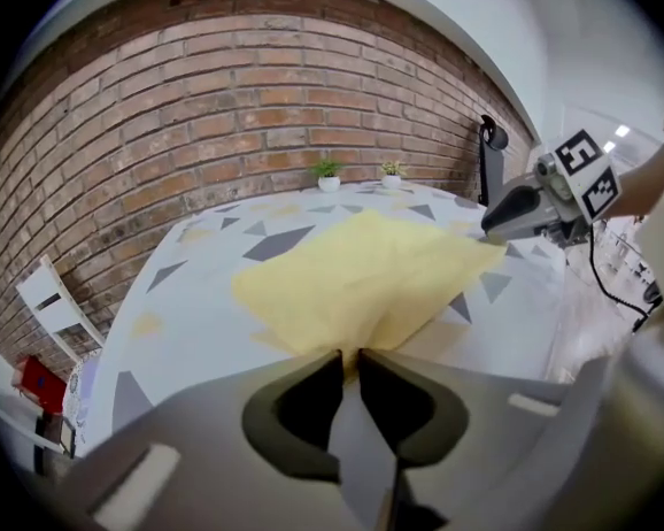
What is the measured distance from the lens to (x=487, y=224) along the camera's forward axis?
191mm

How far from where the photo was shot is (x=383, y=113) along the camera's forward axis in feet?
1.494

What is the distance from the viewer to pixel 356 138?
0.478 metres

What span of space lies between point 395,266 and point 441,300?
62 mm

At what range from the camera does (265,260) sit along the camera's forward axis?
0.214 meters

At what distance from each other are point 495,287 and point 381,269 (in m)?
0.138

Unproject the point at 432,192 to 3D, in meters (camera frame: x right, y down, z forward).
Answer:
(0.325, -0.241, 0.486)

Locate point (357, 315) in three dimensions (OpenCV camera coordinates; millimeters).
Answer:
(21, 42, 140)

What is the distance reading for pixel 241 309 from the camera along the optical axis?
0.152 m

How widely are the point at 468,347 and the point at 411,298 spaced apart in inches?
2.54

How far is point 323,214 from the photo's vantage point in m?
0.335

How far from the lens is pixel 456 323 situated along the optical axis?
0.123 metres

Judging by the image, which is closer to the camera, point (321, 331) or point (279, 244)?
point (321, 331)

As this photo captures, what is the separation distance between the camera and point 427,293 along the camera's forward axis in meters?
0.152

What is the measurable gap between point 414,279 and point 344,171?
48.9 centimetres

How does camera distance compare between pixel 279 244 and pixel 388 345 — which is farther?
pixel 279 244

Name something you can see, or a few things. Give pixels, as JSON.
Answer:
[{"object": "brick wall", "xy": [249, 113]}]

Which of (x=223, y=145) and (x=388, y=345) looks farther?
(x=223, y=145)
